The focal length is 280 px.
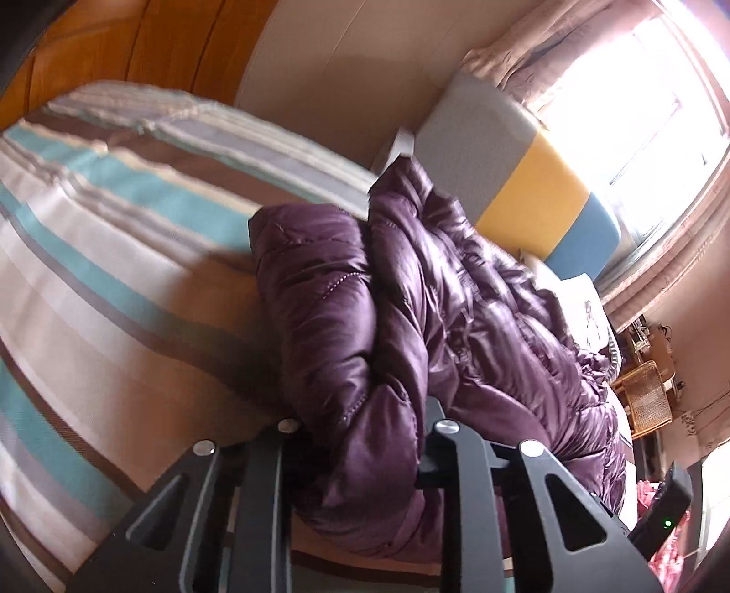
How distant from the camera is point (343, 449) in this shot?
0.07 m

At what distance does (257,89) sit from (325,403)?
161.6cm

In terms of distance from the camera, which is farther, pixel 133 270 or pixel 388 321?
pixel 133 270

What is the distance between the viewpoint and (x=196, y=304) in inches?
5.69

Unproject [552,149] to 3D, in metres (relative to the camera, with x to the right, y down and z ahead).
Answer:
(0.744, -0.606, 0.791)

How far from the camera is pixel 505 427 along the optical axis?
12.7 centimetres

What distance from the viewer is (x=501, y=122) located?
0.78 meters

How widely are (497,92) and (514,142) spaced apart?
0.22 metres

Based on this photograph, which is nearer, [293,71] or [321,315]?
[321,315]

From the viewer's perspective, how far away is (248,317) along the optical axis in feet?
0.50

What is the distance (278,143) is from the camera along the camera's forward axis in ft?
1.00

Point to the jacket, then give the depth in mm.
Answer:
[356,347], 91 mm

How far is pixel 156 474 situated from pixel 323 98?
1461 millimetres

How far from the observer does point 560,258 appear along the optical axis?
102.7cm

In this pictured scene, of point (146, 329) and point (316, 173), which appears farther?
point (316, 173)

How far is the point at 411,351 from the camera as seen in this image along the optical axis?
95mm

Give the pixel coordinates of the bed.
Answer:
(114,283)

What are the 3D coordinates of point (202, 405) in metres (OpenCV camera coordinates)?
(-0.078, 0.050, 0.113)

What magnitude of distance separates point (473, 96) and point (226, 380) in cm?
110.0
